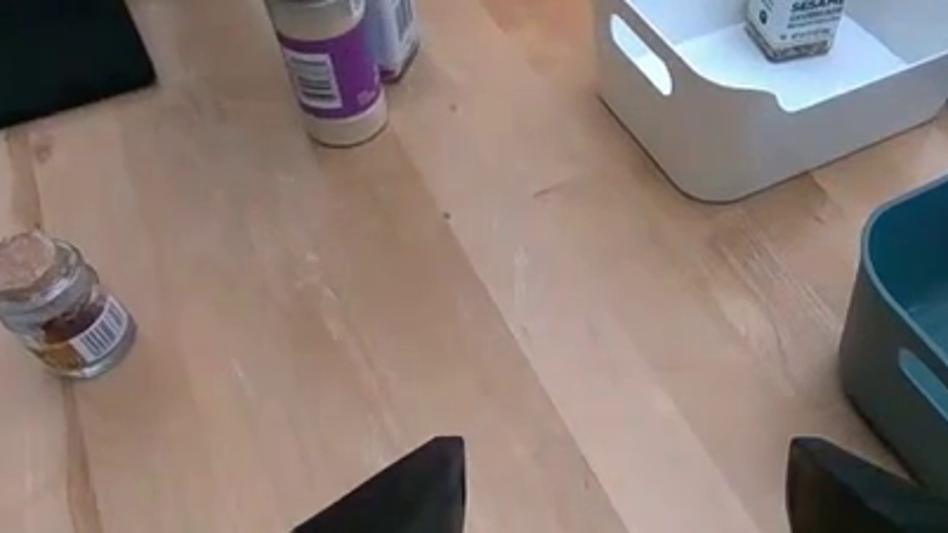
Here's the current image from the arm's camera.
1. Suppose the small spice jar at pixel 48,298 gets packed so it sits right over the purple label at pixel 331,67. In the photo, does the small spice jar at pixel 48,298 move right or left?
Right
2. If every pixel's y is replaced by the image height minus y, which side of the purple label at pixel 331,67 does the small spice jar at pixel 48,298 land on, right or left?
Left
